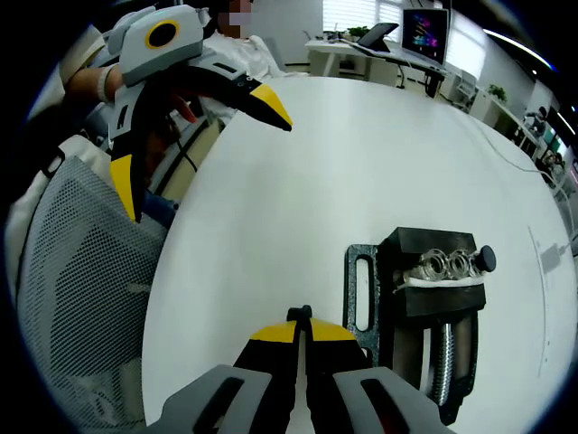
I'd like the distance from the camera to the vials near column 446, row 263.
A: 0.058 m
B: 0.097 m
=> B
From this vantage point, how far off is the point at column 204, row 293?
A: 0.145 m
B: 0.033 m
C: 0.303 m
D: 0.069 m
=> A
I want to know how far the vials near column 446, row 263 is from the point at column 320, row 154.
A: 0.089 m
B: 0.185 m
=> B
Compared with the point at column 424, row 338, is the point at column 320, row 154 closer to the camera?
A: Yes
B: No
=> B
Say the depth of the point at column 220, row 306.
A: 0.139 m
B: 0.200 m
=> A
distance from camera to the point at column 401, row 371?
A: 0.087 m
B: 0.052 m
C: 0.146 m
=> A
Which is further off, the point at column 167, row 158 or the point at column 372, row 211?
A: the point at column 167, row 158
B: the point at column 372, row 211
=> A
